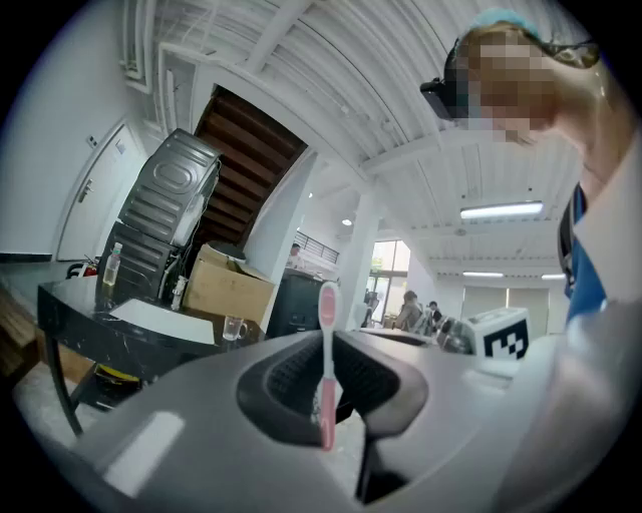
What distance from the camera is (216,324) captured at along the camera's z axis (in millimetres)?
697

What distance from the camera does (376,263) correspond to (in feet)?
13.839

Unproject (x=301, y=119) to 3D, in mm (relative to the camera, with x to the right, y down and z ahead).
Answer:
(-229, -1415, 1224)

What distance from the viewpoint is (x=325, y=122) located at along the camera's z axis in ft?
4.395

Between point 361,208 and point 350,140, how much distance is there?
0.921 meters

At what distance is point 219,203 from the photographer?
6.716ft

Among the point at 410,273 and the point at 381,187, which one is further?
the point at 410,273

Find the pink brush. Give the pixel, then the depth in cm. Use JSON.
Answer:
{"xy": [326, 341], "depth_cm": 10.1}

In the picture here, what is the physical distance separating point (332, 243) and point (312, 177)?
7.858 ft

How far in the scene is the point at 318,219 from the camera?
11.845 feet

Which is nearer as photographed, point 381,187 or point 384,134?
point 384,134

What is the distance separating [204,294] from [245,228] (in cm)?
208.0

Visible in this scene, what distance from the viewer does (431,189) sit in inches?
75.03

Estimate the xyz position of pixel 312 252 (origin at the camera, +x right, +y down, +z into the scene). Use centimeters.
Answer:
(-27.3, -11.1, 363.8)

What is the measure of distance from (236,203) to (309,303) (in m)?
1.895

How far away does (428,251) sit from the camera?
381.1 cm

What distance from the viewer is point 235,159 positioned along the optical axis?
159.3cm

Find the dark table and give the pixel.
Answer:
[100,315]

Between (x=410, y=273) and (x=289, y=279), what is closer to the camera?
(x=289, y=279)
